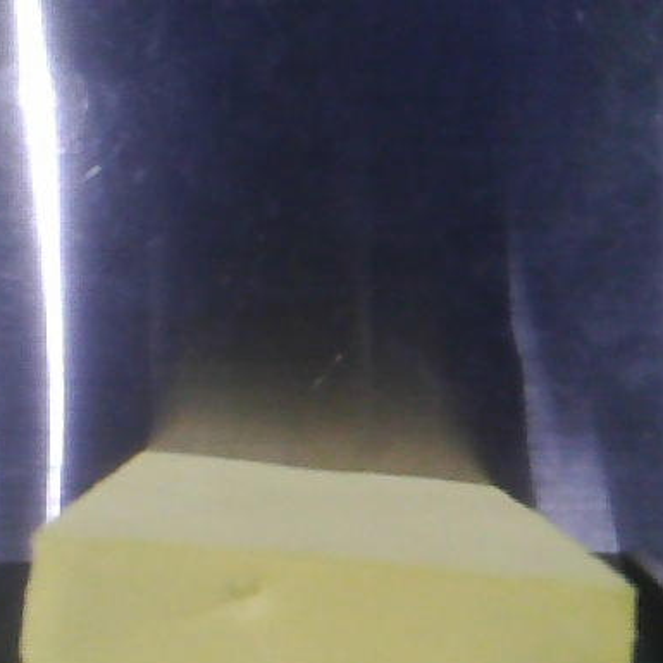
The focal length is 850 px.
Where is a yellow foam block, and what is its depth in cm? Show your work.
Location: (264, 644)
Edge pixels: (23, 639), (631, 639)
Size in pixels = 631 - 23 = 608 px
Actual size ≈ 5.4 cm
Distance from the camera = focal length * actual size / size in pixels = 850 * 5.4 / 608 = 7.5 cm
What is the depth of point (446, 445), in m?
0.136
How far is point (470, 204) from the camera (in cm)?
14.7
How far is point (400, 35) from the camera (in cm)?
13.4
